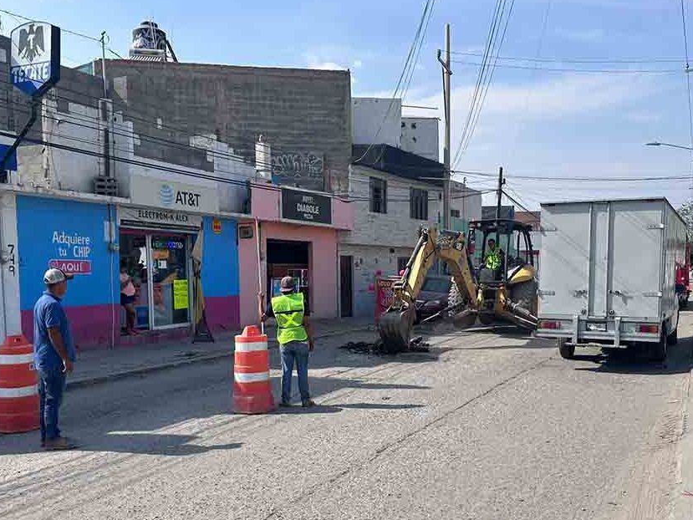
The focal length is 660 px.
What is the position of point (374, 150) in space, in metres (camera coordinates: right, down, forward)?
(1.13, -4.53, 27.11)

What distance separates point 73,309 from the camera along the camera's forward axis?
572 inches

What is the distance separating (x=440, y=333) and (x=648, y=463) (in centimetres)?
1240

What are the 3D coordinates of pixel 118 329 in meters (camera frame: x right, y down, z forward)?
(-5.49, 1.68, 15.63)

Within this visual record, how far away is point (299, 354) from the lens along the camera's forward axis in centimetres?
874

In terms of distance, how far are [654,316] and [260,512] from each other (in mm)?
9187

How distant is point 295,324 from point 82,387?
457cm

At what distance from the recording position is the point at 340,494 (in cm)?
542

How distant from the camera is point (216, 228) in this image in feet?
62.9

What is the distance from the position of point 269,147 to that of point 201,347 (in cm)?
883

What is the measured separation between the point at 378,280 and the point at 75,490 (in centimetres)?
1677

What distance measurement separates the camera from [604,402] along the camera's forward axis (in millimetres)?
9373

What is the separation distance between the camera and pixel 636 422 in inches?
323

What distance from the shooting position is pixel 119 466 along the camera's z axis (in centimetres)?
615

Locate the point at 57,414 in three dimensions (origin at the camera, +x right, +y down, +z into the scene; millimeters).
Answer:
(-3096, 1650, 6929)

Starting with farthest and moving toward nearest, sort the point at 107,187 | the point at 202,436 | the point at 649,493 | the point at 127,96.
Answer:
1. the point at 127,96
2. the point at 107,187
3. the point at 202,436
4. the point at 649,493

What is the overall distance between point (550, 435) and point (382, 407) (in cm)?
225

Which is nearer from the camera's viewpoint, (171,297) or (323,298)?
(171,297)

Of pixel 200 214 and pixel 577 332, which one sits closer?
pixel 577 332

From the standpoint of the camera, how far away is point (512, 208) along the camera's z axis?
46406 mm

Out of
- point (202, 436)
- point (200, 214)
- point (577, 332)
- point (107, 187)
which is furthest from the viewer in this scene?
point (200, 214)

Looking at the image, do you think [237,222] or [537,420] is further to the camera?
[237,222]

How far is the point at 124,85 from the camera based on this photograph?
23342 millimetres
